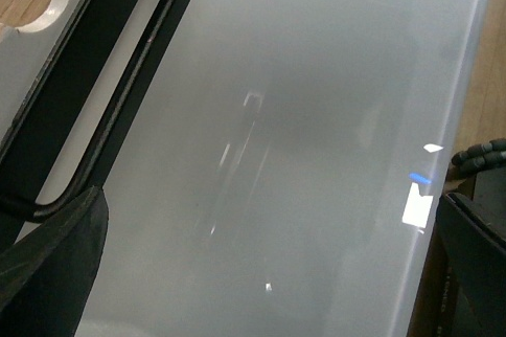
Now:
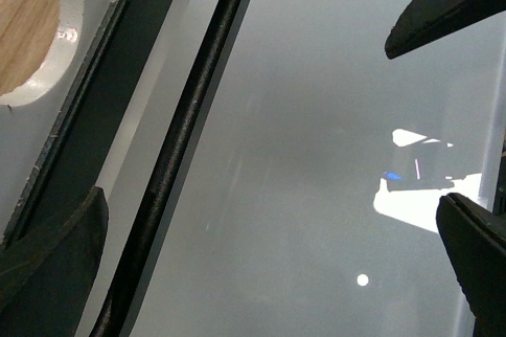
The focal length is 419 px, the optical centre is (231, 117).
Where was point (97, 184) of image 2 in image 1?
[83, 104]
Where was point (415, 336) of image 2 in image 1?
[368, 281]
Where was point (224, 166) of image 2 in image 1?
[212, 135]
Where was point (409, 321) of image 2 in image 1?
[364, 268]
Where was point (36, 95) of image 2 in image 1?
[38, 28]
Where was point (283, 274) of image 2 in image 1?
[257, 226]
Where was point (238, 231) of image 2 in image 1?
[221, 189]
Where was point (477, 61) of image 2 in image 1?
[441, 47]
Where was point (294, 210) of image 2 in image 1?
[270, 173]
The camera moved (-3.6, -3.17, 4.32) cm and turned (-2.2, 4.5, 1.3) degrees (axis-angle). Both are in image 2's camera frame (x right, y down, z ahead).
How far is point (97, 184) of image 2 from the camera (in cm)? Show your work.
Same point in image 1: (83, 104)
Lens distortion: small
Without the rotation = (83, 104) rotated by (2.2, -4.5, -1.3) degrees = (44, 91)
Shift in y = 91 − 184 = -93 px
Pixels from centre = 91 − 117 = -26 px
Depth = (focal length × move down − pixels from centre × move ahead) ÷ shift = (419 × (-3.17) − (-26) × 4.32) ÷ (-93) = (-1328.23 − (-112.32)) ÷ (-93) = -1215.91 ÷ (-93) = 13.1 cm
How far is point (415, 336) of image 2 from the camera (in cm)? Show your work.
Same point in image 1: (368, 281)
Lens distortion: small
Without the rotation = (368, 281) rotated by (2.2, -4.5, -1.3) degrees = (334, 257)
Shift in x = 334 − 415 = -81 px
Pixels from centre = 334 − 231 = 103 px
Depth = (focal length × move right − pixels from centre × move ahead) ÷ shift = (419 × (-3.6) − 103 × 4.32) ÷ (-81) = (-1508.4 − 444.96) ÷ (-81) = -1953.36 ÷ (-81) = 24.1 cm
